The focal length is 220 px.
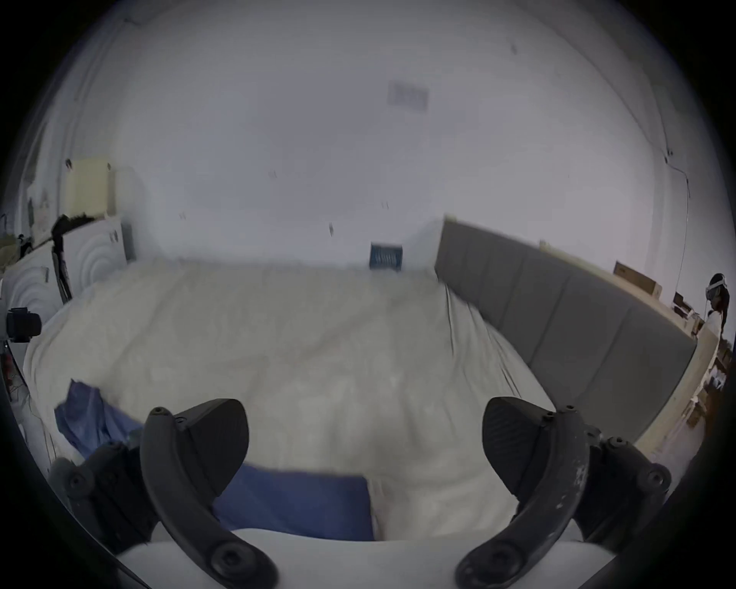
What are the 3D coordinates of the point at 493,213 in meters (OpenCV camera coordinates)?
(0.759, -0.498, 1.125)

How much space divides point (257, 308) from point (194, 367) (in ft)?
0.973

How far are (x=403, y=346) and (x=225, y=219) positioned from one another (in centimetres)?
115.3

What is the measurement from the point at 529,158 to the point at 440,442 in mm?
1613

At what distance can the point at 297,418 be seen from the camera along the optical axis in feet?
1.091

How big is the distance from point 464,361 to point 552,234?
1.460m

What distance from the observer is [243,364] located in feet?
1.376

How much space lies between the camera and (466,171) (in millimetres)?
1019

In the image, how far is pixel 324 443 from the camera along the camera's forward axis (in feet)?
0.976

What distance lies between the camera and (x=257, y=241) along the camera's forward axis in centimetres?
108.7

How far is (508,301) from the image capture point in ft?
1.730

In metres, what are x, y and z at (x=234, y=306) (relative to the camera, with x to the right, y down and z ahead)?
(-0.440, 0.036, 0.630)

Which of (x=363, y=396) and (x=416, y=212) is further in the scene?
(x=416, y=212)

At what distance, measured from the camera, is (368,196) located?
1.054 meters

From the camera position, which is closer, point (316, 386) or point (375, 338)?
point (316, 386)

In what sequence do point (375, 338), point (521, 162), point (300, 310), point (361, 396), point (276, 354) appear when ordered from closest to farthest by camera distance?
point (361, 396) < point (276, 354) < point (375, 338) < point (300, 310) < point (521, 162)

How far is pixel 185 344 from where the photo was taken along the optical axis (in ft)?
1.389

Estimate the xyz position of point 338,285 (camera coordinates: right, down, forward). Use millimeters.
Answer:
(-121, -40, 889)

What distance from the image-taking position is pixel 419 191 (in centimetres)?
105.9

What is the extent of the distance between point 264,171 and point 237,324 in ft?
2.791

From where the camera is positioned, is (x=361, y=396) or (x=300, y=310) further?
(x=300, y=310)

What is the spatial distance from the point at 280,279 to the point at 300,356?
1.704 ft

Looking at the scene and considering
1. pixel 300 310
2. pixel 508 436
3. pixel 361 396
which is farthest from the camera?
pixel 300 310
